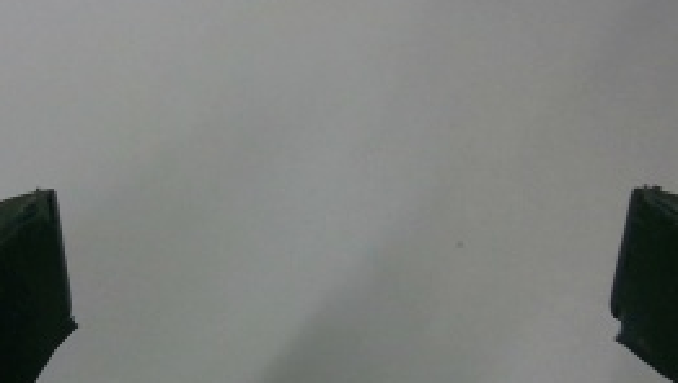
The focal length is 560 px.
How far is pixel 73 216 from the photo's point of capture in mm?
181

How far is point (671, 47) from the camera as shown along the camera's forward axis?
230mm

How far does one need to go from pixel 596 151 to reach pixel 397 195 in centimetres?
7.3

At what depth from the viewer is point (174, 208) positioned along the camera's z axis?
0.184 metres

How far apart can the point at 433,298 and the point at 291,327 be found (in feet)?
0.142

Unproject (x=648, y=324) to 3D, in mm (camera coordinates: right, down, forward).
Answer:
(47, 20, 90)

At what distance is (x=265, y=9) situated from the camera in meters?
0.237

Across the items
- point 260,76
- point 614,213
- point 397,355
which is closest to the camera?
point 397,355

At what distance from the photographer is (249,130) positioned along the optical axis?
7.96 inches

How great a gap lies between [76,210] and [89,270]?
0.023 meters

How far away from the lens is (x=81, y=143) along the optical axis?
19.6cm

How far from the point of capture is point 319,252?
0.178 metres

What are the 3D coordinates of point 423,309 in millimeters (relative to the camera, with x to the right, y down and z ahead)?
(24, 35, 170)

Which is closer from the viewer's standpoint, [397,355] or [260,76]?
[397,355]

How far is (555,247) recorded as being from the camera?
0.601 ft

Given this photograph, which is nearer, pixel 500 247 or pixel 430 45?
pixel 500 247

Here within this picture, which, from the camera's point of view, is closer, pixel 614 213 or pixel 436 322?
pixel 436 322

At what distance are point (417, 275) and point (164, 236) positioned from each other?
0.081 m

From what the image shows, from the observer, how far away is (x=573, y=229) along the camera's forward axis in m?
0.187

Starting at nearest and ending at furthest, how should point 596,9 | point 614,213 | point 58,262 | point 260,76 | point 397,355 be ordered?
point 58,262 → point 397,355 → point 614,213 → point 260,76 → point 596,9

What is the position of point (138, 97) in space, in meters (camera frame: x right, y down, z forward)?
(-0.077, -0.036, 0.209)

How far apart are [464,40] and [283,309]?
133mm

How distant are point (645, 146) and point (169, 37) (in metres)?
0.185
